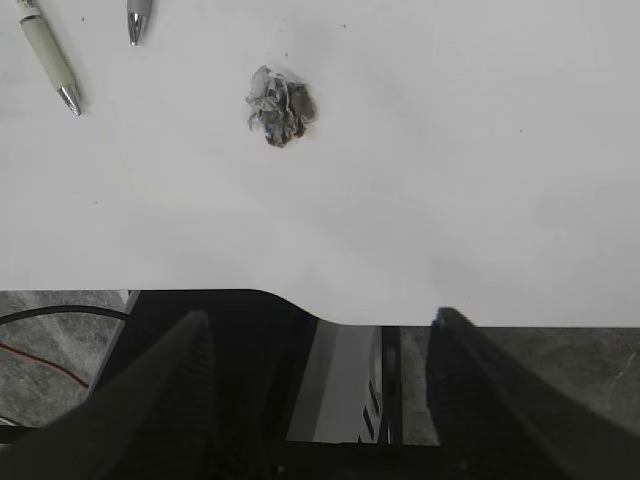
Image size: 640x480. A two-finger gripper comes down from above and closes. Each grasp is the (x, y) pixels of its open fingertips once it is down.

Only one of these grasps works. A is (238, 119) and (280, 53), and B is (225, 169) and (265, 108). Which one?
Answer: A

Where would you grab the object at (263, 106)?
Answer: [[217, 88], [346, 127]]

